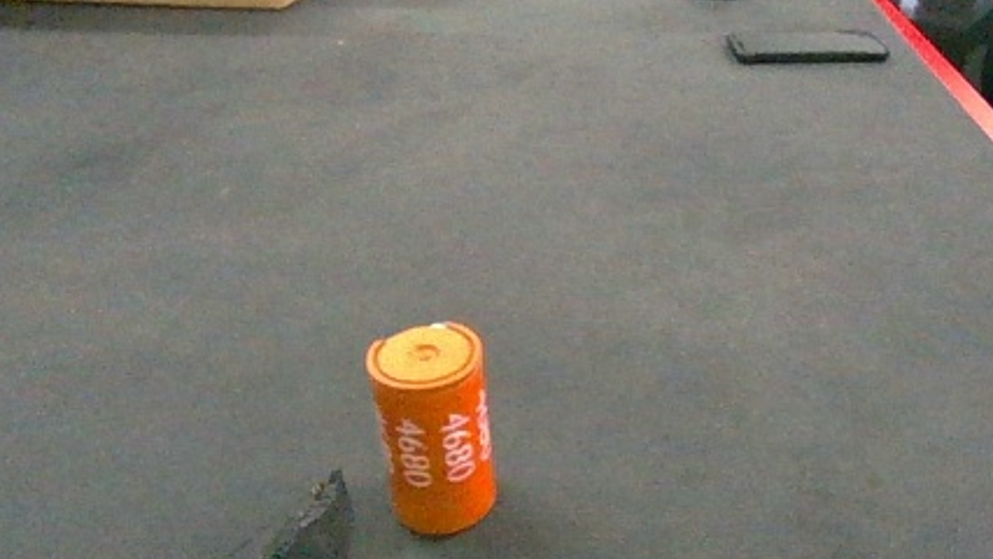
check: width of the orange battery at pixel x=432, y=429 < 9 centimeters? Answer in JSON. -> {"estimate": true}
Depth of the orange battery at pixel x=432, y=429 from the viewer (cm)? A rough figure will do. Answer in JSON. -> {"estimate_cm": 36}
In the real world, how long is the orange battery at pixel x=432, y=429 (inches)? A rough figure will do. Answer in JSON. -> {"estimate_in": 3}
